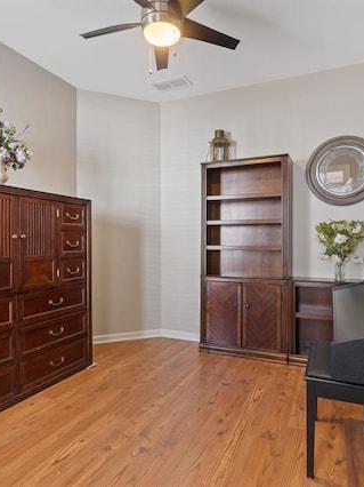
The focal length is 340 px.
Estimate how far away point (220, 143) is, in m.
3.652
